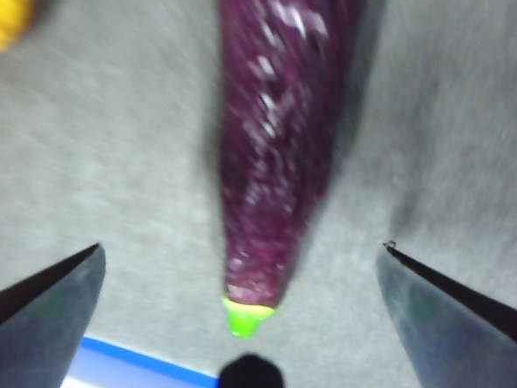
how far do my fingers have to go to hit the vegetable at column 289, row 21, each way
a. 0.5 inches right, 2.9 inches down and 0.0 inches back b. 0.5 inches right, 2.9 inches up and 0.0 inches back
b
